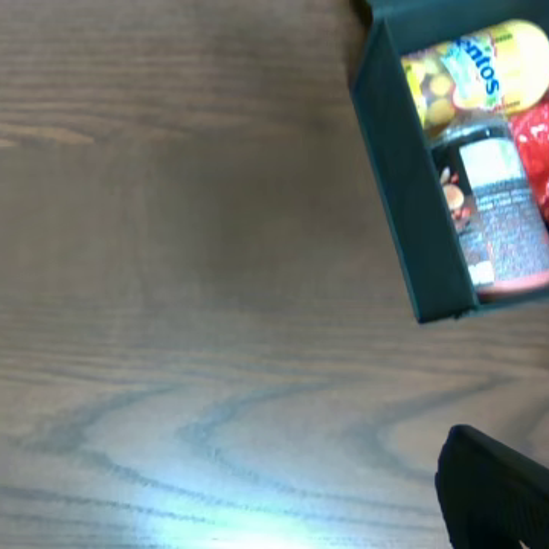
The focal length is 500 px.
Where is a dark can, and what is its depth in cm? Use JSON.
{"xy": [499, 226], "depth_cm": 27.0}
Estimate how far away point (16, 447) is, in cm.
33.8
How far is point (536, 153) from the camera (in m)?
0.319
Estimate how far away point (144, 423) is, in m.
0.335
